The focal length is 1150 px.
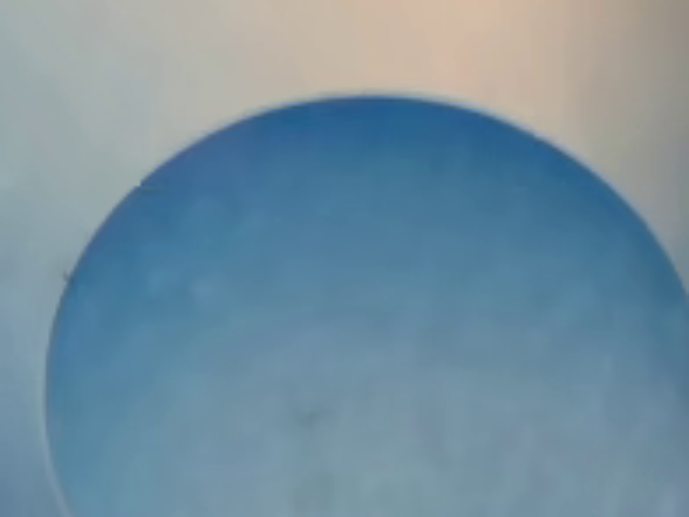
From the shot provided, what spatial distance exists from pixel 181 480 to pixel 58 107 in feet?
0.081

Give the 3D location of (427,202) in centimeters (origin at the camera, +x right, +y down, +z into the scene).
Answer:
(0.5, -0.3, 7.0)

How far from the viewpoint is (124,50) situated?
0.068 metres

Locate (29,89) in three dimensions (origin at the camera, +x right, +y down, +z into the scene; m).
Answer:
(-0.018, -0.010, 0.069)

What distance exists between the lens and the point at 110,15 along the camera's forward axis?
68mm

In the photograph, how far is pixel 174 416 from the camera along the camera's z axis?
7.4 centimetres

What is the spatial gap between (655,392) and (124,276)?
34 millimetres

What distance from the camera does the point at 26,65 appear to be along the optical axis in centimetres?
6.9

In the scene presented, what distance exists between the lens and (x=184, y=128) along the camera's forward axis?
6.9 cm

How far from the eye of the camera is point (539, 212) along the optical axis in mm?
70

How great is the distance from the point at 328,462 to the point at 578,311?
0.062 ft

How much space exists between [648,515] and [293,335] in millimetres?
26

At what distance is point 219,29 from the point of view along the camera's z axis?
6.8 centimetres

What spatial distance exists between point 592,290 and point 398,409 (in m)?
0.014

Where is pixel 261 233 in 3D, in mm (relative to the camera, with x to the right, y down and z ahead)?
(-5, -1, 71)

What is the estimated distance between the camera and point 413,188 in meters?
0.070

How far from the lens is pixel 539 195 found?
69 millimetres
